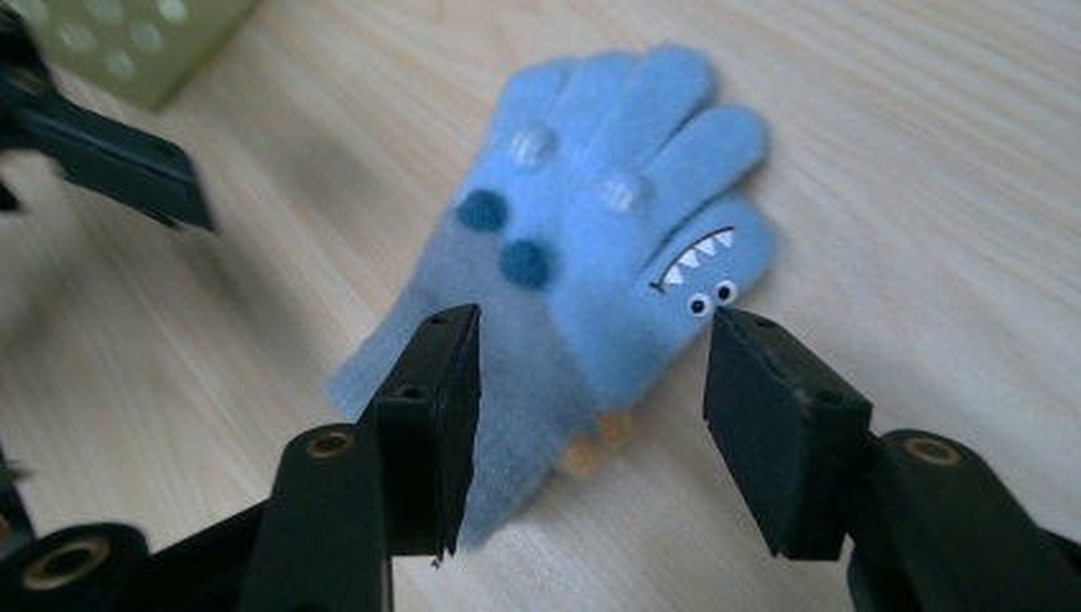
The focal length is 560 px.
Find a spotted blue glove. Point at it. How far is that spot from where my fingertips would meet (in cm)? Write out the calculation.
Where the fingertips would meet: pixel (583, 338), depth ≈ 11.2 cm
Spotted blue glove: pixel (597, 240), depth ≈ 14.5 cm
Forward = object depth − fingertip depth = 14.5 − 11.2 = 3.3 cm
Right of the fingertips ≈ 0.6 cm
Down from the fingertips ≈ -2.3 cm
Distance = √(forward² + right² + down²) = √(3.3² + 0.6² + (-2.3)²) = 4.1 cm
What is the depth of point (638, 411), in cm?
14.5
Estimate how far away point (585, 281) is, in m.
0.14
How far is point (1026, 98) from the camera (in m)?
0.13
